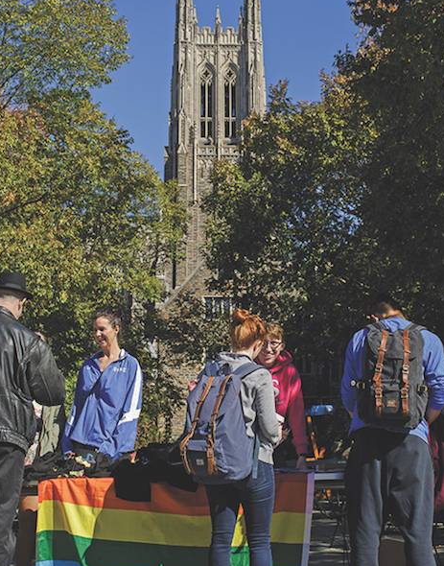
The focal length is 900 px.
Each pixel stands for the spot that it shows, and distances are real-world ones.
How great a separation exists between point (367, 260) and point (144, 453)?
1731 cm

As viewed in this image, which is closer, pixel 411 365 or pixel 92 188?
pixel 411 365

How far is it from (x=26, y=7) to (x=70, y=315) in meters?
8.30

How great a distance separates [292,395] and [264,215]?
746 inches

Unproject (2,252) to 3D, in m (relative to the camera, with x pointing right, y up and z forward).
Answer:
(-4.32, 0.59, 17.80)

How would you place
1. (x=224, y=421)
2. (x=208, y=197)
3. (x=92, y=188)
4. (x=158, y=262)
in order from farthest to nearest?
(x=158, y=262) > (x=208, y=197) > (x=92, y=188) > (x=224, y=421)

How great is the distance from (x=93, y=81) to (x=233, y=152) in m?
52.2

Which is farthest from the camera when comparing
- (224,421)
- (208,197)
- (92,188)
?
(208,197)

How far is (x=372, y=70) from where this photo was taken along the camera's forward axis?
48.1ft

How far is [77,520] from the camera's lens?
5.66 m

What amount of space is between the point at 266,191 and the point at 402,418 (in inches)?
804

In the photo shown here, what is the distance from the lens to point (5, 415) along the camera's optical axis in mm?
5294

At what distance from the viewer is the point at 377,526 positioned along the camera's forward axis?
5.34 metres

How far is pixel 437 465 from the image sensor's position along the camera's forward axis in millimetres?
5709

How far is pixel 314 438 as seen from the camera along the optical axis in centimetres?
741

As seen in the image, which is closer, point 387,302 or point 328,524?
point 387,302

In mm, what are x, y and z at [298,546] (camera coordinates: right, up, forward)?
(491, -1684, 5749)

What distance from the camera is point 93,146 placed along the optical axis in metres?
22.6

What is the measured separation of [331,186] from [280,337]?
18219mm

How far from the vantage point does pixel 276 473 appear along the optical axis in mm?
5827

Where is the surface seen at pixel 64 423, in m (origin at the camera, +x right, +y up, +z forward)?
(-1.36, -1.22, 7.82)

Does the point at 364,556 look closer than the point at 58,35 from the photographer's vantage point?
Yes

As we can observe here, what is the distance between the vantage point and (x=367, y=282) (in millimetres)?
21956
